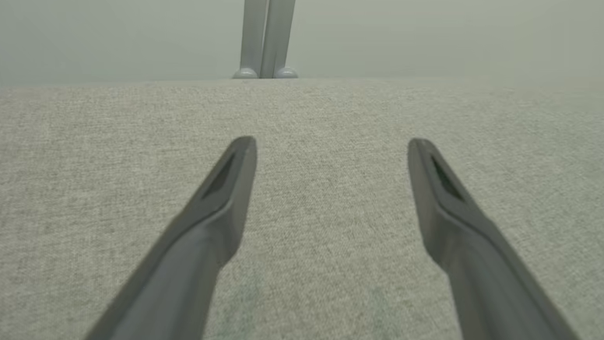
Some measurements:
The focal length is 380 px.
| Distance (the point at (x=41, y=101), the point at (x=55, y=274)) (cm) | 13.5 |
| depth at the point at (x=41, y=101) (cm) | 21.9 |
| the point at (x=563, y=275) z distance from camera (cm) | 16.2 |
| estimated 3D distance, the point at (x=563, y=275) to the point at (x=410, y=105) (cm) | 15.6 |
